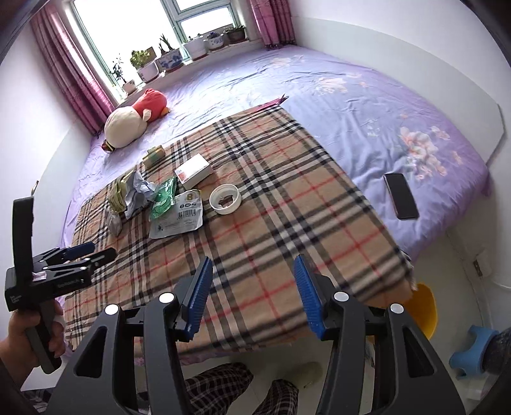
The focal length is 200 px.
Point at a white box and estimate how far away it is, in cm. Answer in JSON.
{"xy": [193, 170], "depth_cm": 27.6}
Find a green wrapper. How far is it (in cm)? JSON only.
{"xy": [164, 196], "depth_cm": 25.4}
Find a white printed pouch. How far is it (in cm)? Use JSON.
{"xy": [179, 217], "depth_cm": 23.8}
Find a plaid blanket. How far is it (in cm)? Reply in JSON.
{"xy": [287, 198], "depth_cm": 22.8}
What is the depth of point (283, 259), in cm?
19.0
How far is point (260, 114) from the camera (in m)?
0.35
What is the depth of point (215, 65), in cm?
138.0
